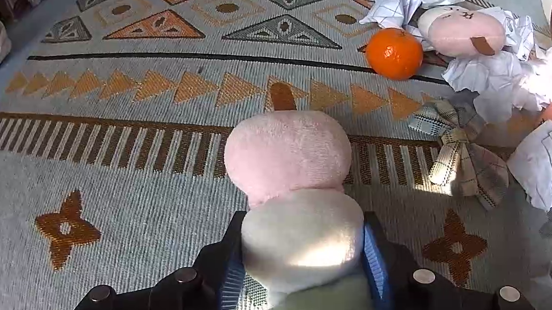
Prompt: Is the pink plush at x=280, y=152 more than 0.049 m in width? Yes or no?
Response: no

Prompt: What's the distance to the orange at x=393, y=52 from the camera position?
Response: 18.0 cm from the camera.

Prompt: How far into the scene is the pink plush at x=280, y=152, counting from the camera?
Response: Roughly 11.4 cm.

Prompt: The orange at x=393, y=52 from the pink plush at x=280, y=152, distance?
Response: My estimate is 11.3 cm.

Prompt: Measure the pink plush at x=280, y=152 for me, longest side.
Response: 5.2 cm, roughly.

